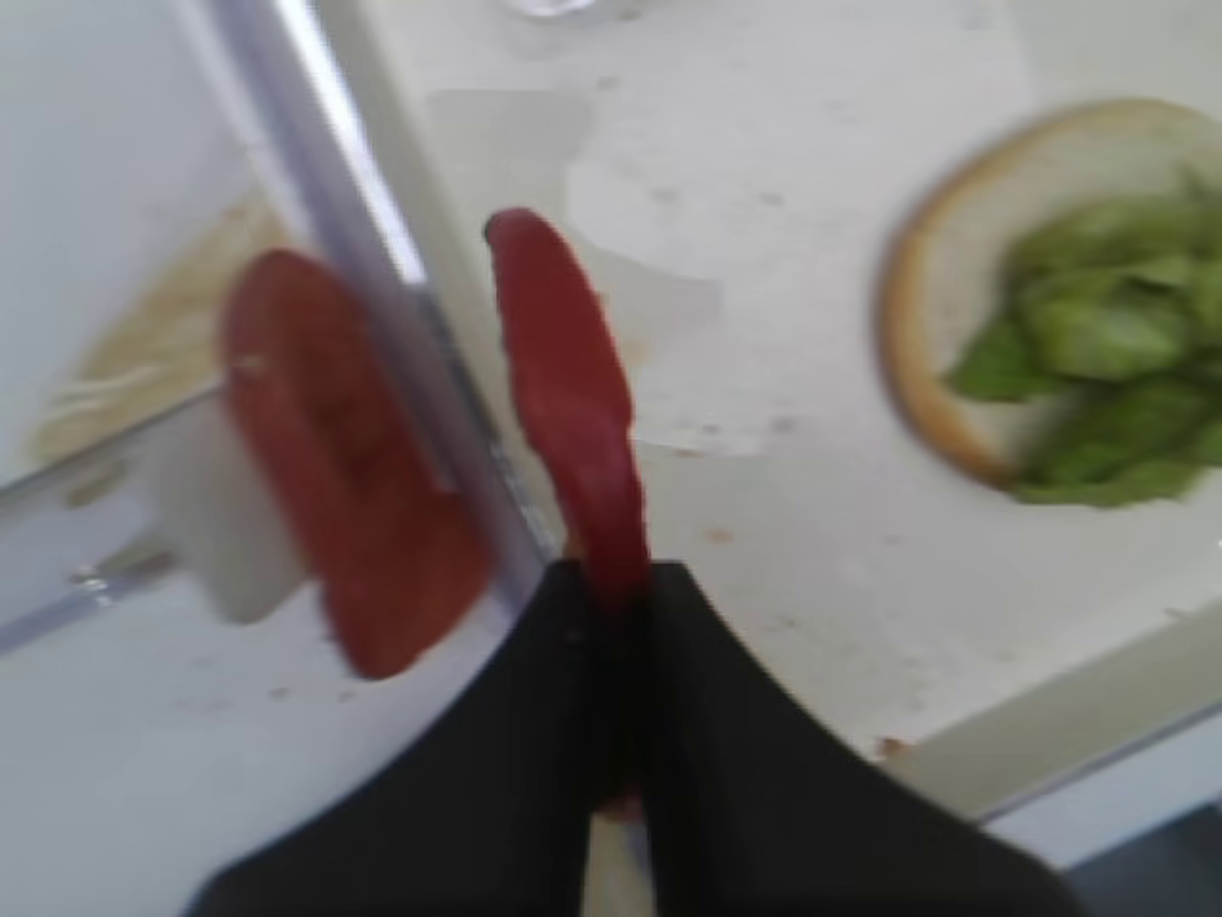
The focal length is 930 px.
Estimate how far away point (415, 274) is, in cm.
20.5
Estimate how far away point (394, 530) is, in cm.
17.8
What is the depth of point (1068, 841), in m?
0.28
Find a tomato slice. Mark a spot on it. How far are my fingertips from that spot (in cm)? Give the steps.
Where the fingertips would meet: at (621, 630), depth ~ 12.1 cm
Tomato slice: at (396, 553), depth ~ 17.9 cm
Ahead = object depth - fingertip depth = 17.9 - 12.1 = 5.8 cm
Right of the fingertips ~ -4.3 cm
Down from the fingertips ~ -0.1 cm
Distance = sqrt(ahead**2 + right**2 + down**2) = sqrt(5.8**2 + (-4.3)**2 + (-0.1)**2) = 7.2 cm
